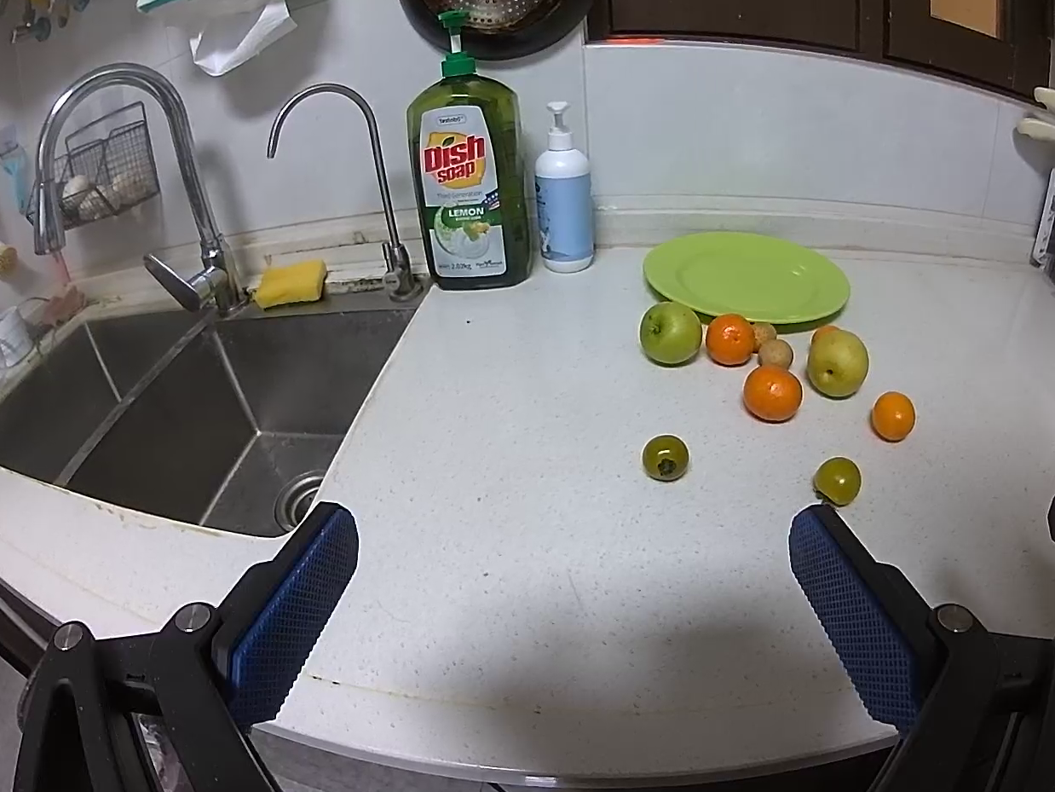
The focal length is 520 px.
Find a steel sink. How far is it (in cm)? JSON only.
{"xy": [180, 411], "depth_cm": 52.6}
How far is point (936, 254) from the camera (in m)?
0.610
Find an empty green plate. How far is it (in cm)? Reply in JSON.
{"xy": [746, 279], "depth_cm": 54.0}
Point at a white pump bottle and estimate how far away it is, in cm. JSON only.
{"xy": [565, 206], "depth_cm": 53.4}
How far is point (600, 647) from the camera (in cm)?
22.6
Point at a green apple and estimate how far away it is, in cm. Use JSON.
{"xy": [670, 332], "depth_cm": 39.7}
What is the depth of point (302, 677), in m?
0.205
